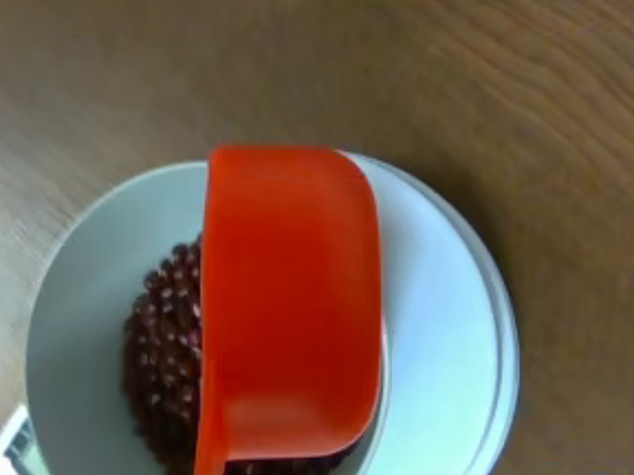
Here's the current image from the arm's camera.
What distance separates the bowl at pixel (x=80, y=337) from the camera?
24.1 centimeters.
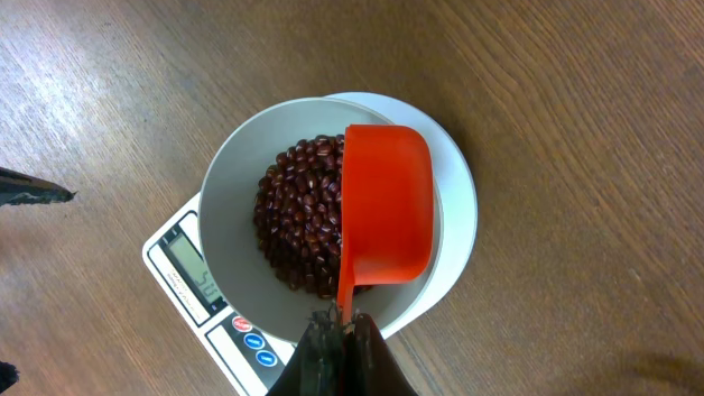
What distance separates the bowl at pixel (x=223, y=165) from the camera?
18.5 centimeters.
